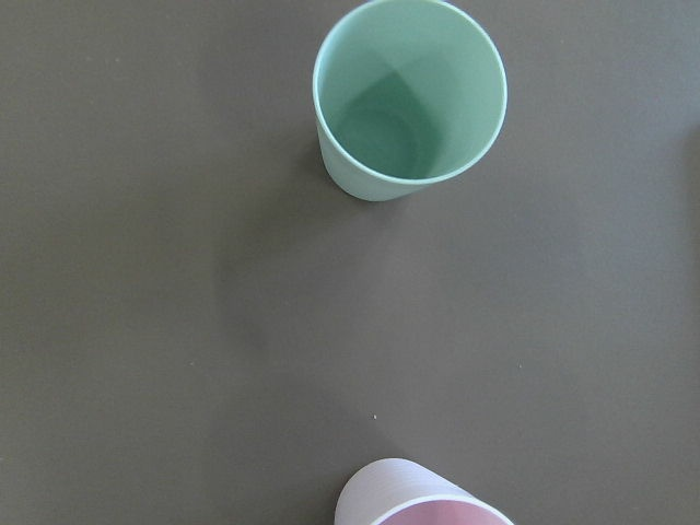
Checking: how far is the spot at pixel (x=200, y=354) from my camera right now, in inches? ~10.0 inches
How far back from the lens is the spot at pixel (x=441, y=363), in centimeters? ~27.1 centimeters
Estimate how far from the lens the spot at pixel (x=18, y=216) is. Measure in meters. ~0.248 meters
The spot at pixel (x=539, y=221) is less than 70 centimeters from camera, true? Yep
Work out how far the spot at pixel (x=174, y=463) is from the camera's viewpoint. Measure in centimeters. ~24.8 centimeters
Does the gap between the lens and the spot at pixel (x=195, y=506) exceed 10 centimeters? Yep
